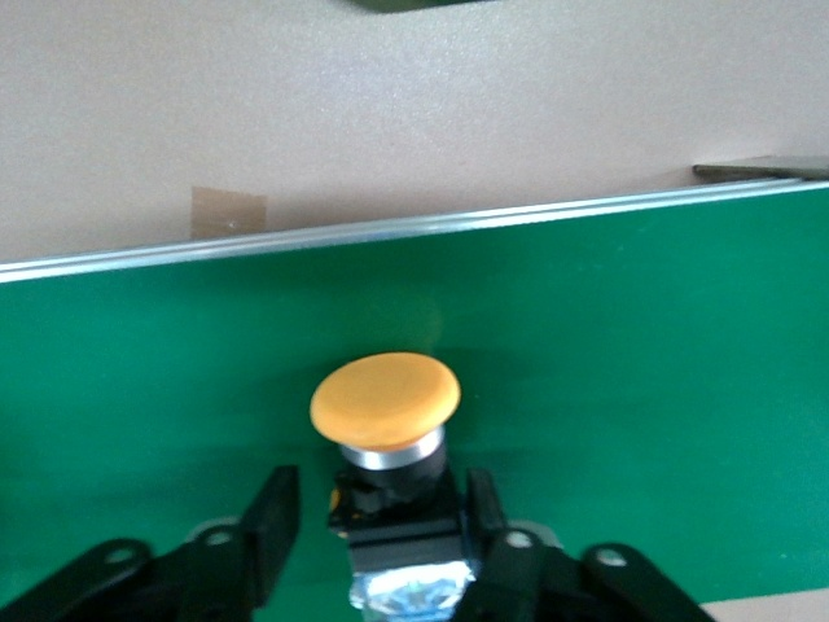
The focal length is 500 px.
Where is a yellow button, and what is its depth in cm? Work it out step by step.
Pixel: (381, 402)
Edges: (311, 401), (457, 401)
Size in the image = 457 - 311 = 146 px
Actual size ≈ 3.9 cm
Depth = focal length * actual size / size in the image = 500 * 3.9 / 146 = 13.4 cm
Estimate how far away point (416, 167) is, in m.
0.197
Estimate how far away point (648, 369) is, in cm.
15.1
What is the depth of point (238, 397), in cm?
14.7
